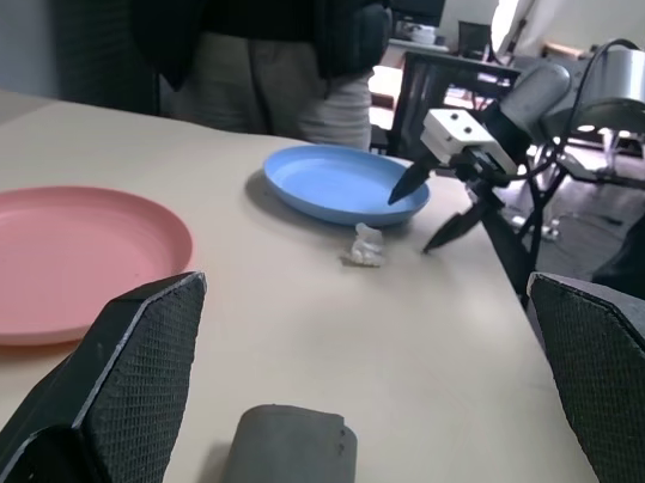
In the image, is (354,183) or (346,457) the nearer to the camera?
(346,457)

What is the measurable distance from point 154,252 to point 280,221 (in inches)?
5.32

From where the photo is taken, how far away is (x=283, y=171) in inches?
22.15

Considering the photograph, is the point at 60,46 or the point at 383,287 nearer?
the point at 383,287

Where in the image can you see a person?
(266, 30)

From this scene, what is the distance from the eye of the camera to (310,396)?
11.05 inches

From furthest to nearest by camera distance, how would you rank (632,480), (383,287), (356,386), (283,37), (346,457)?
(283,37) → (383,287) → (356,386) → (346,457) → (632,480)

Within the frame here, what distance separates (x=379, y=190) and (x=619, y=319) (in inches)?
19.86

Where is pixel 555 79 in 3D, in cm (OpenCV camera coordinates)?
(21.5, -14.9, 42.9)

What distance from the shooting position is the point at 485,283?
0.433 m

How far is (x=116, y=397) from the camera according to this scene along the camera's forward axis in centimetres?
6.3

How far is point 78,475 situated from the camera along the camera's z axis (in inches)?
2.27

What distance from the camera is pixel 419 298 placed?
39.5cm

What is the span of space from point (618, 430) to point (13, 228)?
42.2cm

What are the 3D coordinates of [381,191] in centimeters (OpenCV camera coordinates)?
(7.1, -5.9, 56.9)

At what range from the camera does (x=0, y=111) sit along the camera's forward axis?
2.069ft

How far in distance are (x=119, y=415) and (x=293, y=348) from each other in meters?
0.257

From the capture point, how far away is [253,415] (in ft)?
0.749
